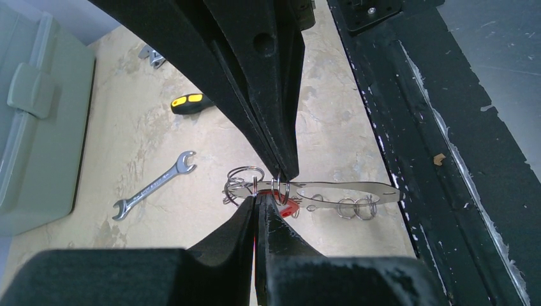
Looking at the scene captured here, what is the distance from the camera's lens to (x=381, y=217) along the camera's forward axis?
0.28 metres

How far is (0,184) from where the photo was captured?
395mm

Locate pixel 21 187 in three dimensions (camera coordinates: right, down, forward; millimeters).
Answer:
(-388, 49, 415)

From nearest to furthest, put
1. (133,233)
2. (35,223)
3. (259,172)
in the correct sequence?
(259,172), (133,233), (35,223)

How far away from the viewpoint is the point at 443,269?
0.24 metres

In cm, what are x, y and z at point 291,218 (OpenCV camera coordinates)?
(2.0, 7.4, 31.7)

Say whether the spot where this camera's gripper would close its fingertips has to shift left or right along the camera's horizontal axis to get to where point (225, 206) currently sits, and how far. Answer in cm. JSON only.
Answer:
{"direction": "left", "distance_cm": 5.7}

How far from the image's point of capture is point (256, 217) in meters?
0.13

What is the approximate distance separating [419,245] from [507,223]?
0.238ft

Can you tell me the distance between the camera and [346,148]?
32.0cm

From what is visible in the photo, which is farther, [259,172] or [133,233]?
[133,233]

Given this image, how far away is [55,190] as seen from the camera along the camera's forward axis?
463mm

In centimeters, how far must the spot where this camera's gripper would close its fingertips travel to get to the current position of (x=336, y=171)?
18.5

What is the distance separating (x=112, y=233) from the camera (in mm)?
430

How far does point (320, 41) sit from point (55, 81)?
1.639ft

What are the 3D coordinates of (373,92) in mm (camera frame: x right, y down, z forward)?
(118, -75, 327)

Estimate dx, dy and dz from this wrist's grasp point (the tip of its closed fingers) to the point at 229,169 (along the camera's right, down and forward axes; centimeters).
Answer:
(-5.4, -0.4, 23.0)

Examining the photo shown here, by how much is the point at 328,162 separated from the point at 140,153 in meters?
0.33

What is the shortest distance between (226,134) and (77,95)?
1.252ft

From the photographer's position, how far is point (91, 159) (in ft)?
1.70

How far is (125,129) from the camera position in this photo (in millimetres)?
507

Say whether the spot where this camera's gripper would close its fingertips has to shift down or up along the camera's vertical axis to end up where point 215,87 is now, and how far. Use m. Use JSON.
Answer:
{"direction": "up", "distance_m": 0.052}

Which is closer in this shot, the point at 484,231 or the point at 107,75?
the point at 484,231

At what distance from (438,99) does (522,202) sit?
0.397 feet

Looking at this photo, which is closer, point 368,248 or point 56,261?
point 56,261

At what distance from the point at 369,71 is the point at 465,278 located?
23.9 cm

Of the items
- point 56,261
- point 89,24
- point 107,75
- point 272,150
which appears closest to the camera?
point 56,261
